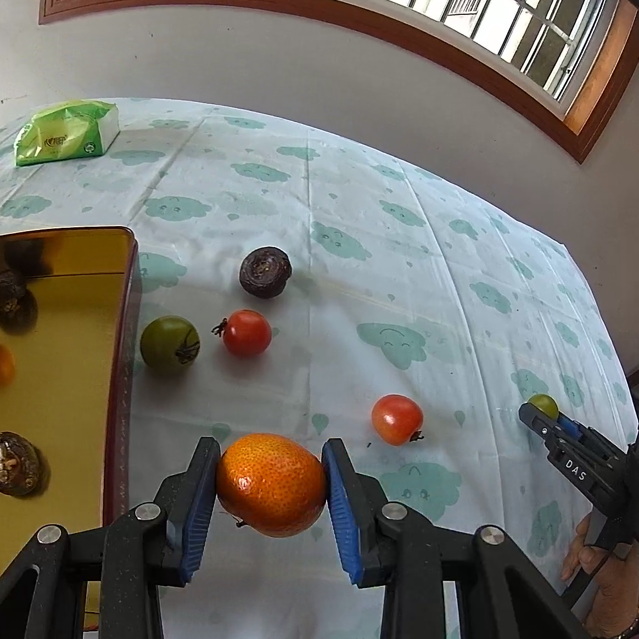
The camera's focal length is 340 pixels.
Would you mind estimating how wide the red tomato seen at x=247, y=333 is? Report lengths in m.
My estimate is 0.033 m.
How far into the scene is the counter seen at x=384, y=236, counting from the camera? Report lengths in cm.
Looks like 34.8 cm.
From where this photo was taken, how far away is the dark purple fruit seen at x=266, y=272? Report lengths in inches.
Somewhere near 9.6 in.
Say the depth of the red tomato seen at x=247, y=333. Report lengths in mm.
Roughly 214 mm.
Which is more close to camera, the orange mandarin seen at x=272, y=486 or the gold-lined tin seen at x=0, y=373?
The nearer one is the orange mandarin.
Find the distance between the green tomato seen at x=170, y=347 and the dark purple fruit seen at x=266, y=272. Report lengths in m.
My estimate is 0.097 m.
